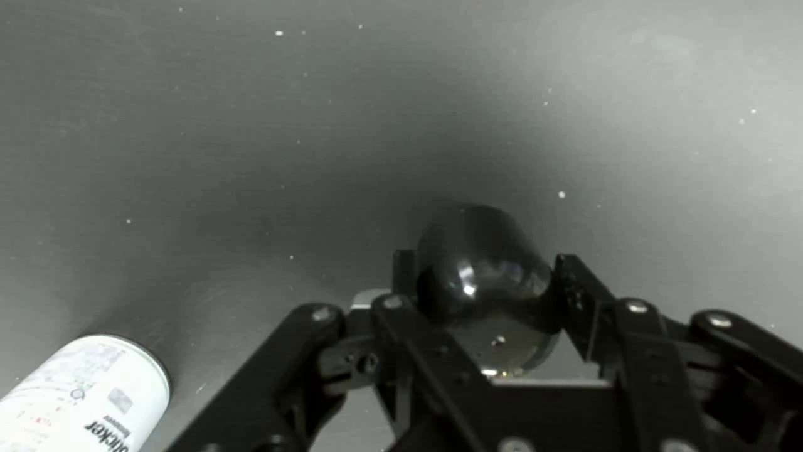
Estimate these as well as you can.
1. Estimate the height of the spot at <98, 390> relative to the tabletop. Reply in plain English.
Relative to the tabletop, the height of the spot at <98, 390> is 1.2 inches.
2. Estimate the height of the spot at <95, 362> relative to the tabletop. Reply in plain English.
Relative to the tabletop, the height of the spot at <95, 362> is 0.8 inches.
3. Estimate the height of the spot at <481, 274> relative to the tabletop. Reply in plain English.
The spot at <481, 274> is 1.8 inches above the tabletop.
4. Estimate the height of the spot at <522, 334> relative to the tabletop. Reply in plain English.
Relative to the tabletop, the height of the spot at <522, 334> is 2.1 inches.
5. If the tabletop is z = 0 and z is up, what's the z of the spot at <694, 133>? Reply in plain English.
Measured up from the tabletop, the spot at <694, 133> is at 0.0 inches.
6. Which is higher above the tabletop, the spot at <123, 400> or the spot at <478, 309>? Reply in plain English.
Of the spot at <123, 400> and the spot at <478, 309>, the spot at <478, 309> is higher.
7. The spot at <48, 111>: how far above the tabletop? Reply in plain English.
The spot at <48, 111> is 0.0 inches above the tabletop.
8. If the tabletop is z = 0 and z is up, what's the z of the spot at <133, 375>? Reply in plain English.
Measured up from the tabletop, the spot at <133, 375> is at 0.6 inches.
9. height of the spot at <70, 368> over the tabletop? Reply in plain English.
Measured up from the tabletop, the spot at <70, 368> is at 1.0 inches.
